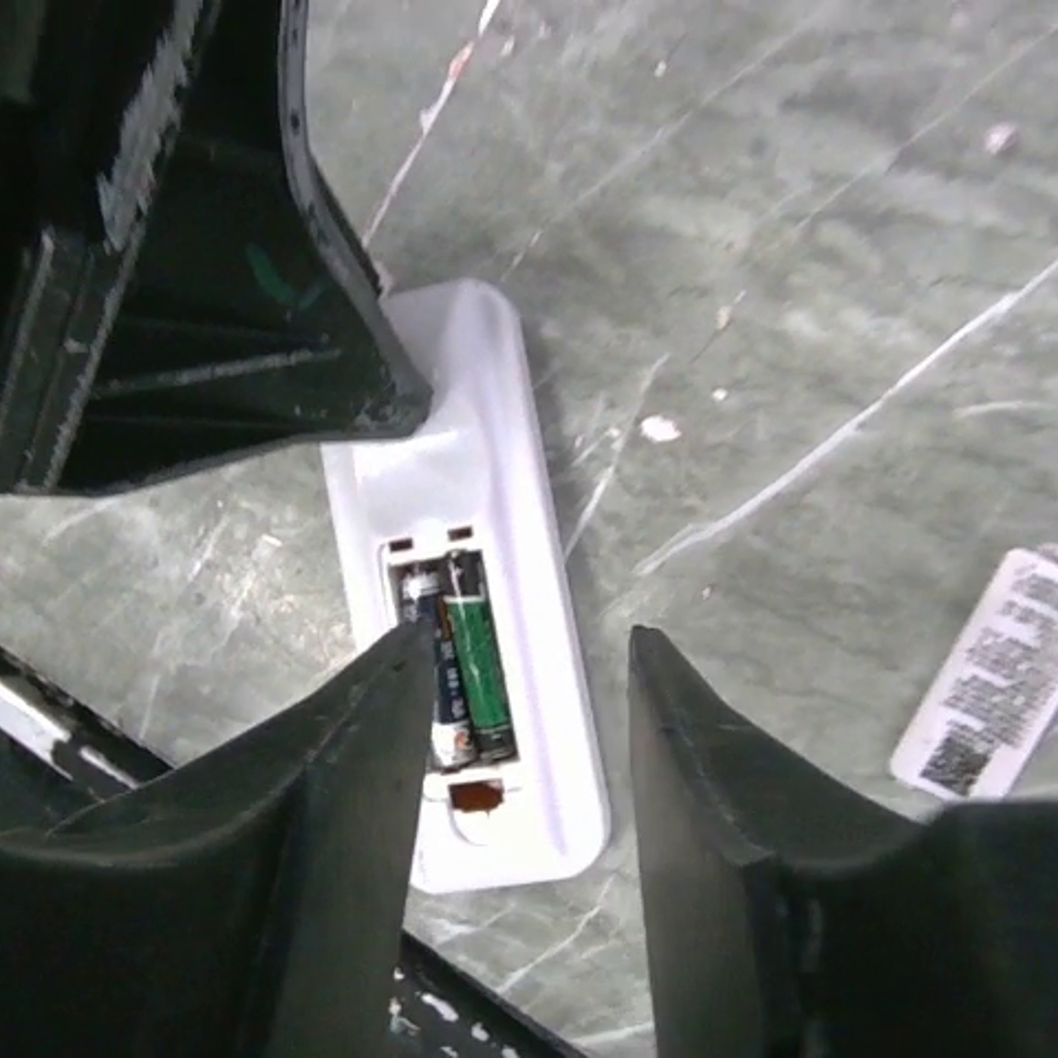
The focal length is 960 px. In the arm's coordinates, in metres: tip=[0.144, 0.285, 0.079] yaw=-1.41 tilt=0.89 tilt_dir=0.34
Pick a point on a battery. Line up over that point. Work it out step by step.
Battery: pixel (472, 618)
Where the gripper would land: (607, 608)
Error right in the image ≈ -0.026 m
Error up in the image ≈ -0.002 m
Image right, in the arm's axes = (cos(yaw), sin(yaw)) = (cos(-1.41), sin(-1.41)) = (0.160, -0.987)
Image up, in the arm's axes = (-sin(yaw), cos(yaw)) = (0.987, 0.160)
Move = error right × image right + error up × image up = -0.026 × (0.160, -0.987) + (-0.002) × (0.987, 0.160) = (-0.006, 0.025) m
Target = tip + move = (0.144, 0.285) + (-0.006, 0.025) = (0.138, 0.310) m
Distance to move = √((-0.006)² + 0.025²) = 0.026 m
Lined up before the move (within 0.02 m)? 0.026 ≥ 0.02, so no
